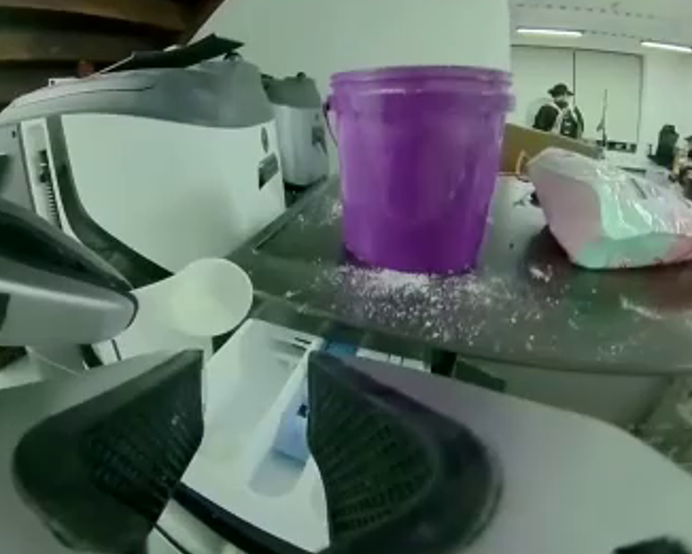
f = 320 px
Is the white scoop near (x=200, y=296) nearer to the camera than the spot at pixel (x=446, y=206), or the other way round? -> white scoop near (x=200, y=296)
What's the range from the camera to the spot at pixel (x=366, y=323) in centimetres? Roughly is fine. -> 23
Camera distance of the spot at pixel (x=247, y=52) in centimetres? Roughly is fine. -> 134
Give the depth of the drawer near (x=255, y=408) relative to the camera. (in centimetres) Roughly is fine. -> 26
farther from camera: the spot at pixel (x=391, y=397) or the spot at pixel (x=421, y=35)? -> spot at pixel (x=421, y=35)
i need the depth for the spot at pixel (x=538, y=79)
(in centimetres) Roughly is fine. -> 433
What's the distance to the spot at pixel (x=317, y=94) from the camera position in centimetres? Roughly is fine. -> 120
